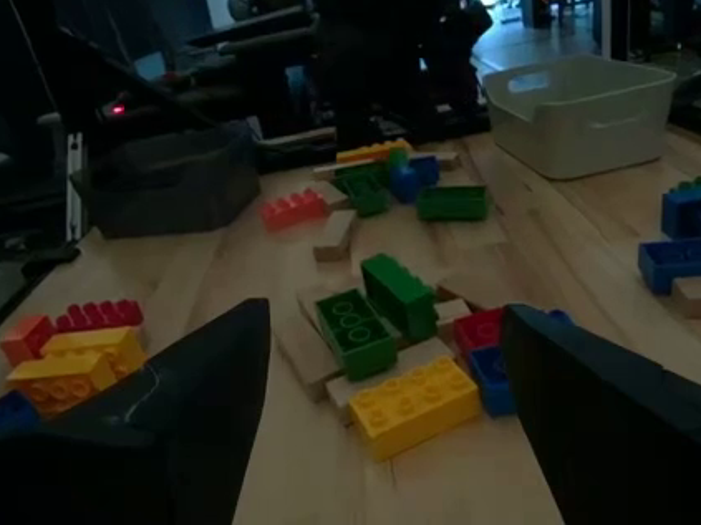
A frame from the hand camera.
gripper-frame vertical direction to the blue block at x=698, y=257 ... down
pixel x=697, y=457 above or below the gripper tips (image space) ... below
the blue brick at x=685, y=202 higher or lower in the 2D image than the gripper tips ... higher
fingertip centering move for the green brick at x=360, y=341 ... left by 0 centimetres / down by 11 centimetres
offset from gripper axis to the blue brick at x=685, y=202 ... right by 24 centimetres / down by 6 centimetres
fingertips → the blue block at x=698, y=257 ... 32 centimetres
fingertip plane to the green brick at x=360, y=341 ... 17 centimetres
